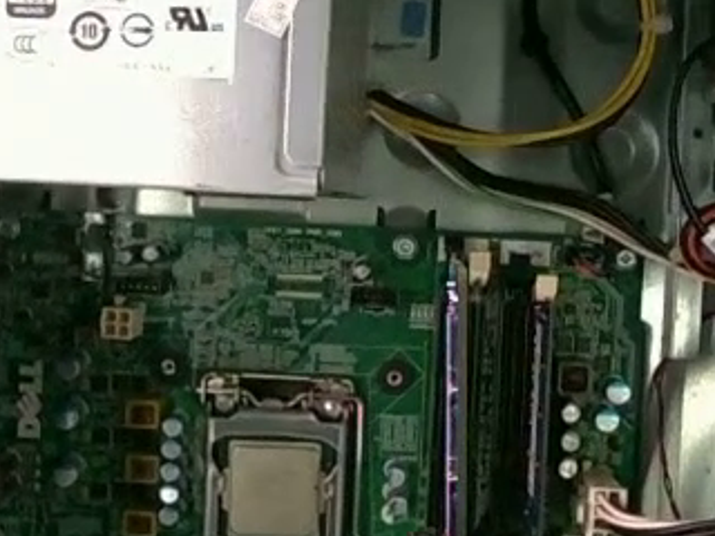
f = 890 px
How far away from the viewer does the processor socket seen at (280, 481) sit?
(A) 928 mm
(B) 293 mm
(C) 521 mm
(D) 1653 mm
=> (B)
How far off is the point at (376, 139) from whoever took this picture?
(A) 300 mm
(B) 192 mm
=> (A)
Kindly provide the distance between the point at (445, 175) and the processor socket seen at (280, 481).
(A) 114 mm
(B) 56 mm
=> (A)
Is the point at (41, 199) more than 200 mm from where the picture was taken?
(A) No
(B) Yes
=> (B)
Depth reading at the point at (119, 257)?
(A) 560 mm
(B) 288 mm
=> (B)
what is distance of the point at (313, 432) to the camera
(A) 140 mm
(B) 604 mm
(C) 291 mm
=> (C)
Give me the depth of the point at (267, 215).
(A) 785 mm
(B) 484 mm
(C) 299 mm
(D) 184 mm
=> (C)
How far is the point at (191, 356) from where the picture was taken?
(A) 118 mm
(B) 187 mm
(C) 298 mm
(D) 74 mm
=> (C)
